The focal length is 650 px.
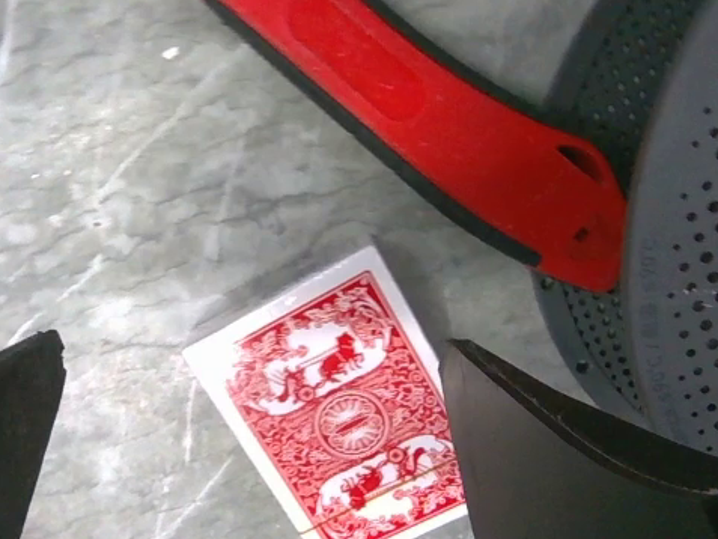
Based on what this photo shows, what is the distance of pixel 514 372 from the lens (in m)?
0.12

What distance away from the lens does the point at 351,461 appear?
202 mm

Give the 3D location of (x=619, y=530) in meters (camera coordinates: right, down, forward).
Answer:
(0.029, 0.029, 0.078)

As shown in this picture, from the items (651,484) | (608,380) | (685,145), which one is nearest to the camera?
(651,484)

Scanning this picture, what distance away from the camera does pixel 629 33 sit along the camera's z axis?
0.19 metres

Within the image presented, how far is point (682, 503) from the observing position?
0.07m

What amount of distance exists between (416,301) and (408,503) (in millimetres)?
63

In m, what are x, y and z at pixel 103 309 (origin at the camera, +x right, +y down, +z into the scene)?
(-0.083, 0.013, 0.203)

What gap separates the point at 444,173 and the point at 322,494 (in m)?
0.10

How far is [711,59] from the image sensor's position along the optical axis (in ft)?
0.43

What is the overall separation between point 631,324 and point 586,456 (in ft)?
0.22

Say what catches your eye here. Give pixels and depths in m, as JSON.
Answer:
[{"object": "red card deck", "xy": [342, 426], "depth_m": 0.199}]

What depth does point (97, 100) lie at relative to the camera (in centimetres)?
18.7

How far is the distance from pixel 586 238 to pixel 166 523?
0.17 metres

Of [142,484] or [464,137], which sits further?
[142,484]

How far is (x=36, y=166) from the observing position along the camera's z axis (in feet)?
0.62

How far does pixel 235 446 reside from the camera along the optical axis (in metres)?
0.22

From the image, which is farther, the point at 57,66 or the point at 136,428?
the point at 136,428
